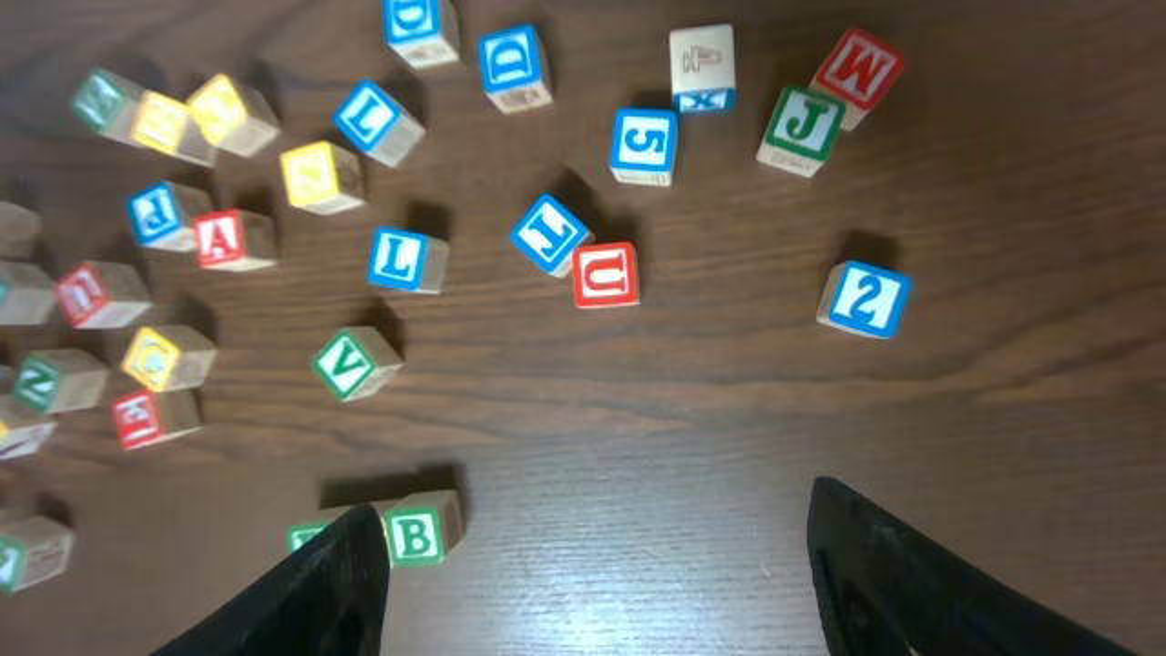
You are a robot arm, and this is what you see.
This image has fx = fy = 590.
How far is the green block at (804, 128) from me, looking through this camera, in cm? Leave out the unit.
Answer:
27.4
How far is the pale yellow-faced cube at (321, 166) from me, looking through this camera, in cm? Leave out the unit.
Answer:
32.0
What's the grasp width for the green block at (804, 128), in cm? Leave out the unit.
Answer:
3.0
